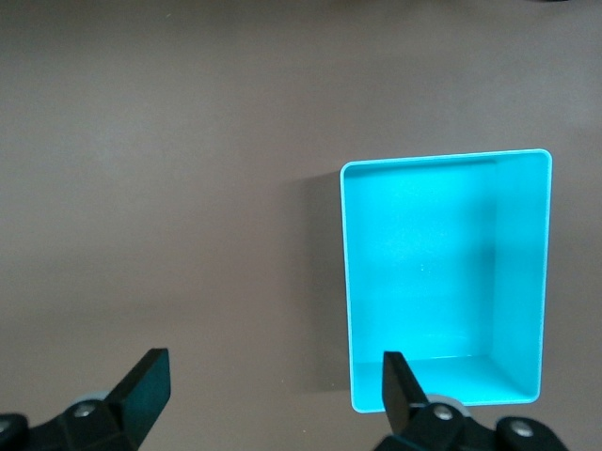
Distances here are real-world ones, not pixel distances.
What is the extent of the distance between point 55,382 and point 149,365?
58.7 cm

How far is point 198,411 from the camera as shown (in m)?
0.57

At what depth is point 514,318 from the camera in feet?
1.60

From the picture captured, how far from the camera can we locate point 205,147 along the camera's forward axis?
51.0 cm

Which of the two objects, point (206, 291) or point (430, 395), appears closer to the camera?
point (430, 395)

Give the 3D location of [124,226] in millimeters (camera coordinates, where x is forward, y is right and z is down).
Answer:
(530, -261, 0)

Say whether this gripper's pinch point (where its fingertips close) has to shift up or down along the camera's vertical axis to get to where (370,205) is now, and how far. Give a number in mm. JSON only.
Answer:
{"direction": "up", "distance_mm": 91}

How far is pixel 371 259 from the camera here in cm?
53.2

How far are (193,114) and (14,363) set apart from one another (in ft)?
1.58

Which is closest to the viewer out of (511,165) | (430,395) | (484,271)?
(430,395)

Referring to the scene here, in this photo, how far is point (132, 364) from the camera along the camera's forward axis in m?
0.56

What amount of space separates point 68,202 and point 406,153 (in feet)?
1.61

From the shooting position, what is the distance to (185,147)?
51.0 cm

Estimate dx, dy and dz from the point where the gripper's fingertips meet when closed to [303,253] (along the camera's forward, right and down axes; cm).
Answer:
(36.8, 1.1, -2.2)

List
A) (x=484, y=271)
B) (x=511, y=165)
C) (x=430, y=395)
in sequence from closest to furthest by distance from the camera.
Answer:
(x=430, y=395) → (x=511, y=165) → (x=484, y=271)

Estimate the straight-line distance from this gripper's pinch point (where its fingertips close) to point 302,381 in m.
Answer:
0.44

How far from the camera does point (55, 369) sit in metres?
0.57

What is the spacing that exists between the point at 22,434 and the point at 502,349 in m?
0.57

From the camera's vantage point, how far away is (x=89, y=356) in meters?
0.56

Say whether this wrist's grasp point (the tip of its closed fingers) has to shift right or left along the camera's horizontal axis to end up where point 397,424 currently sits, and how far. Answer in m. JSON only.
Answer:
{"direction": "right", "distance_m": 0.043}

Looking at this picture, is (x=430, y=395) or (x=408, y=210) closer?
(x=430, y=395)

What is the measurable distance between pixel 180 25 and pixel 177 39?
0.060ft

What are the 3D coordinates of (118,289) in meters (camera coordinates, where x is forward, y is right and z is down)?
(0.545, -0.278, 0.095)

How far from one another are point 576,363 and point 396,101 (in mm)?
482

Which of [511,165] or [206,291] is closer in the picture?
[511,165]

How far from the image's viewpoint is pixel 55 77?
498 millimetres

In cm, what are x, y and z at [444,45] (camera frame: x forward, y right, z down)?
(48.4, 18.9, -24.4)
